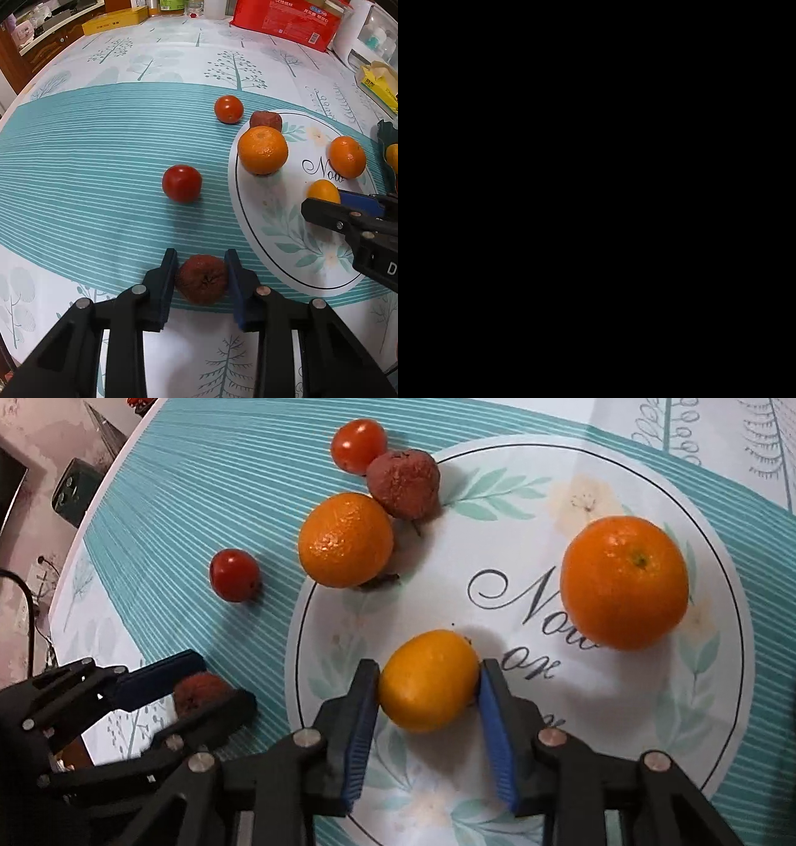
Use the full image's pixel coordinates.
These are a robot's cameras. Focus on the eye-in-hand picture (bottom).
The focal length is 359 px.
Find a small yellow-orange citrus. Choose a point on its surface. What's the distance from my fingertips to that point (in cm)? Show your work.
Where the fingertips would meet: at (430, 674), depth ≈ 12.9 cm
Small yellow-orange citrus: at (429, 679), depth ≈ 10.4 cm
Ahead = object depth - fingertip depth = 10.4 - 12.9 = -2.5 cm
Right of the fingertips ≈ -0.1 cm
Down from the fingertips ≈ -0.5 cm
Total distance = √(ahead² + right² + down²) = √((-2.5)² + (-0.1)² + (-0.5)²) = 2.6 cm
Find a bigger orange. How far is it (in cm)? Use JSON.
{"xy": [624, 581], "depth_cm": 9.3}
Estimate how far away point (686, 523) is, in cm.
12.4
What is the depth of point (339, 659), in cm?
14.4
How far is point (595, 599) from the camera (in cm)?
9.9
